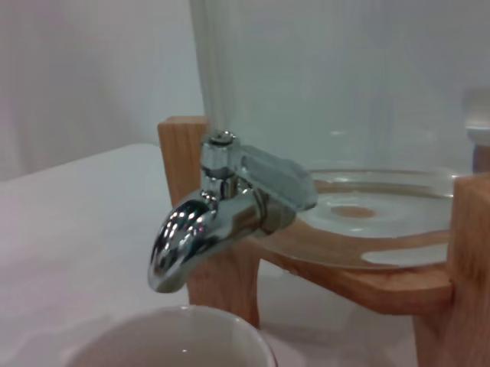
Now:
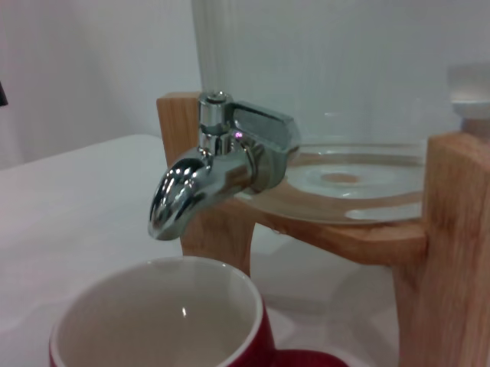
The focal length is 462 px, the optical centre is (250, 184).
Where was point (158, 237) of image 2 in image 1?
[158, 288]
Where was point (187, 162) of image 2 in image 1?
[191, 205]
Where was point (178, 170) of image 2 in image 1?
[181, 214]
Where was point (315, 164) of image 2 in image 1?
[326, 192]
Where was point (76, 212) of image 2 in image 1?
[76, 230]
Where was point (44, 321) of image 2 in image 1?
[42, 354]
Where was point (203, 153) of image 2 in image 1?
[207, 197]
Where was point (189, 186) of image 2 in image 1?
[194, 232]
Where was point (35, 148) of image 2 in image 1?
[36, 156]
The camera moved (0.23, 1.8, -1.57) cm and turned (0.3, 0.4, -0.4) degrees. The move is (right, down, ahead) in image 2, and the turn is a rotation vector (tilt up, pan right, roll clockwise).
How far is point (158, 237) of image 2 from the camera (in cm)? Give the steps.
Same point in image 1: (158, 288)
Lens distortion: small
With the camera's turn undone = (158, 288) rotated by (-0.3, -0.4, 0.4) degrees = (154, 290)
Disparity in y = 290 - 237 = 53 px
Pixels from centre = 290 - 184 = 106 px
Depth = (focal length * move down - pixels from centre * move ahead) / disparity = (462 * 1.8 - 106 * (-1.57)) / 53 = (831.6 - (-166.42)) / 53 = 998.02 / 53 = 18.8 cm
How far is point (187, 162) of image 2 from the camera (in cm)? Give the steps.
Same point in image 1: (191, 205)
Lens distortion: small
With the camera's turn undone = (191, 205) rotated by (-0.3, -0.4, 0.4) degrees = (188, 207)
Disparity in y = 207 - 162 = 45 px
Pixels from centre = 207 - 184 = 23 px
Depth = (focal length * move down - pixels from centre * move ahead) / disparity = (462 * 1.8 - 23 * (-1.57)) / 45 = (831.6 - (-36.11)) / 45 = 867.71 / 45 = 19.3 cm
